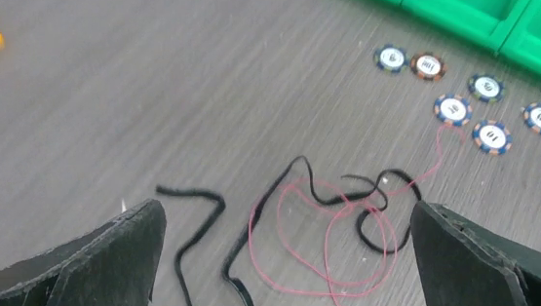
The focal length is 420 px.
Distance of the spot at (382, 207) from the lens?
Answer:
0.383 meters
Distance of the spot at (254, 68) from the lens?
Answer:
0.463 meters
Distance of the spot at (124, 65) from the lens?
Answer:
0.463 meters
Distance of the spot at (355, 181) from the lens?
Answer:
0.397 meters
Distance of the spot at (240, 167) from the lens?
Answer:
0.404 meters
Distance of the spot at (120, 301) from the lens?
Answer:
0.112 meters
